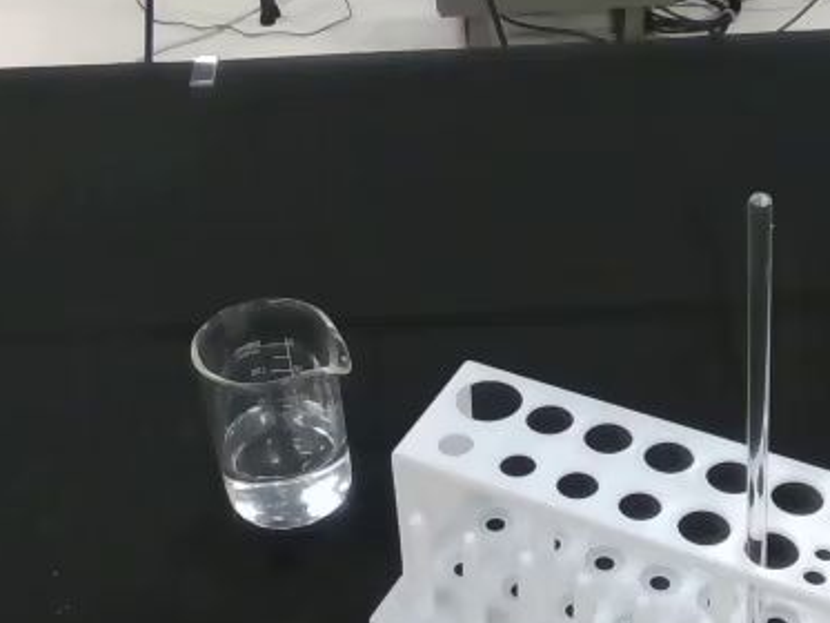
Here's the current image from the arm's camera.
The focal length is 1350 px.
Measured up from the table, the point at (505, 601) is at 3 cm.
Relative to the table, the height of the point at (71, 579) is 0 cm.
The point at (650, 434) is 9 cm above the table.
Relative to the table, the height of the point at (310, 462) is 4 cm.
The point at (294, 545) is 0 cm above the table.
